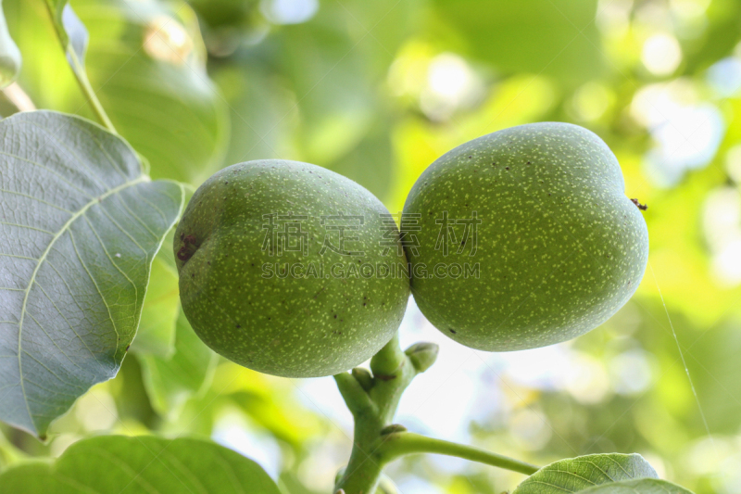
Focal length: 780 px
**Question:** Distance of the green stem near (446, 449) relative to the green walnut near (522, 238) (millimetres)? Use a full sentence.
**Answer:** The Euclidean distance from the green walnut near (522, 238) to the green stem near (446, 449) measures 43 mm.

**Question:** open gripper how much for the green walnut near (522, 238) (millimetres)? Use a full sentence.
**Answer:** The green walnut near (522, 238) is roughly 41 mm across.

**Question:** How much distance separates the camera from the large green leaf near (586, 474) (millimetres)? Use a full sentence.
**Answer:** The distance between the lens and the large green leaf near (586, 474) is 143 mm.

